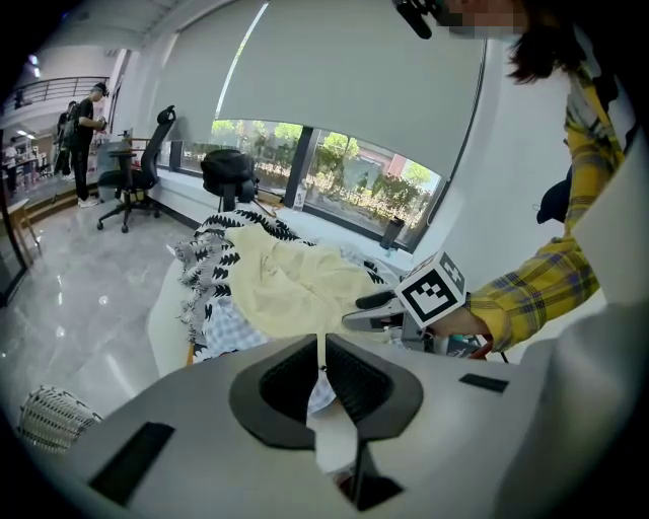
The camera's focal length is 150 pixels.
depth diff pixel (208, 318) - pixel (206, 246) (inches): -5.1
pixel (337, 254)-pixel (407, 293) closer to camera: pixel (407, 293)
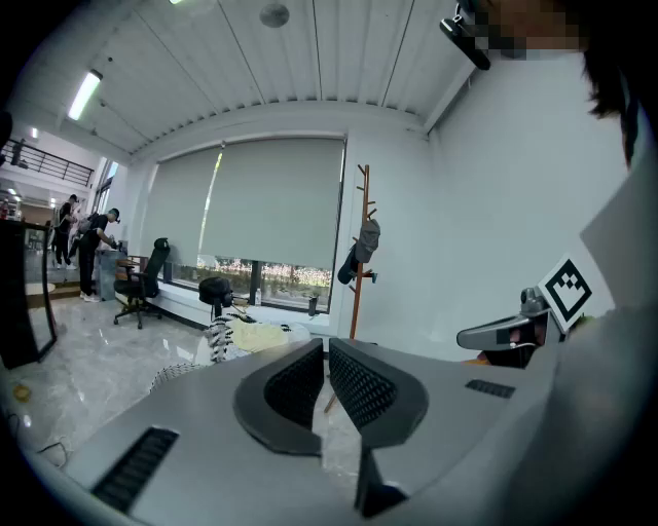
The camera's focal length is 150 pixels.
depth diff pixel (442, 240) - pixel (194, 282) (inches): -20.9
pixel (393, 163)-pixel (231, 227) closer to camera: pixel (393, 163)
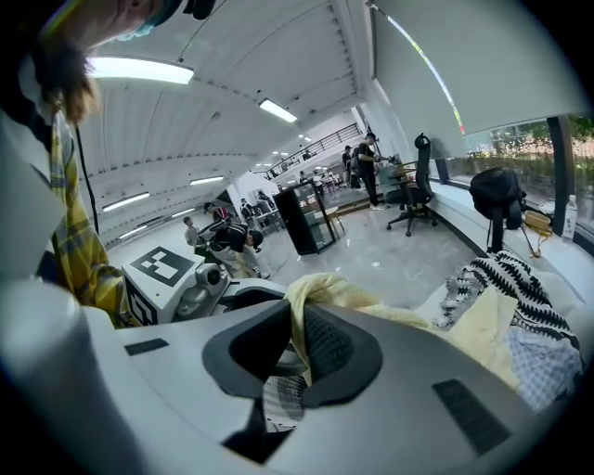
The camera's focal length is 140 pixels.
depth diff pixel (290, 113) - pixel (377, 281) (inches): 48.6
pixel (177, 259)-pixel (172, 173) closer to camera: pixel (177, 259)
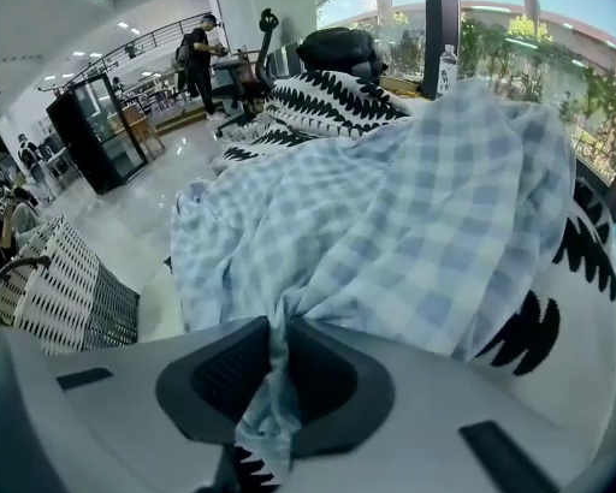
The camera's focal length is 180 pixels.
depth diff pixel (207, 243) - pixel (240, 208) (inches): -1.0
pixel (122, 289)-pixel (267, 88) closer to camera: pixel (122, 289)
